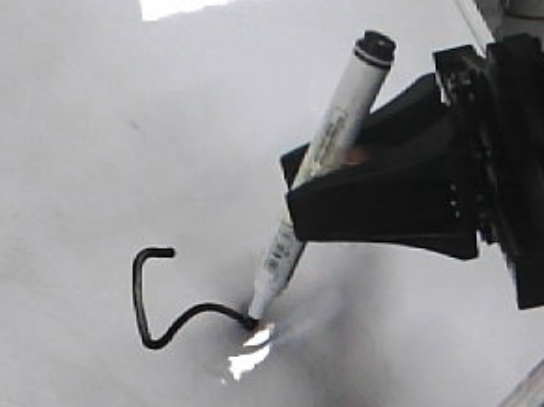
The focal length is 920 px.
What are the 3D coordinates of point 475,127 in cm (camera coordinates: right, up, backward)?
(7.5, 2.8, -33.6)

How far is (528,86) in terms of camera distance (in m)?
0.333

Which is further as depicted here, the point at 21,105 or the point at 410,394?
the point at 410,394

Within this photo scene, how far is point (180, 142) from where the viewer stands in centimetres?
41.8

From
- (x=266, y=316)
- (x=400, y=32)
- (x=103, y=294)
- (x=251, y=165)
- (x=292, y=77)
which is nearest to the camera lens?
(x=103, y=294)

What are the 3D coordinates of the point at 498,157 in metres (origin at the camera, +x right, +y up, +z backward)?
(0.081, 0.016, -0.326)

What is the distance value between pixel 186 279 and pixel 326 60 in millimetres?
185

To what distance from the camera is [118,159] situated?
15.35 inches

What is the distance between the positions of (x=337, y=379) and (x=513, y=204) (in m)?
0.146

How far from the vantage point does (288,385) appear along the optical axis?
15.97 inches

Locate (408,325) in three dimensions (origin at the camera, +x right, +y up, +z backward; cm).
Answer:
(7.2, -6.5, -48.0)

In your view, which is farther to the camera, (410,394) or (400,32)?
(400,32)

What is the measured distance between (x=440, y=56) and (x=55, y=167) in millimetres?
164

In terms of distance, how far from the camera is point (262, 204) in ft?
1.442

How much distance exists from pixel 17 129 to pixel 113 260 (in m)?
0.061

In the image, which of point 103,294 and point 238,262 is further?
point 238,262

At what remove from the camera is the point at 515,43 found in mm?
350

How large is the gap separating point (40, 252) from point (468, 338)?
0.263 meters

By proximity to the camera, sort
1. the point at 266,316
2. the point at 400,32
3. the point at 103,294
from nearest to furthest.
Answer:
the point at 103,294, the point at 266,316, the point at 400,32

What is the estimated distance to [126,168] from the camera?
0.391m

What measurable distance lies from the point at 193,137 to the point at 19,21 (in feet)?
0.289

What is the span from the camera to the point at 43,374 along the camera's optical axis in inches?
12.85

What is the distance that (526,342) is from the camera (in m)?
0.551
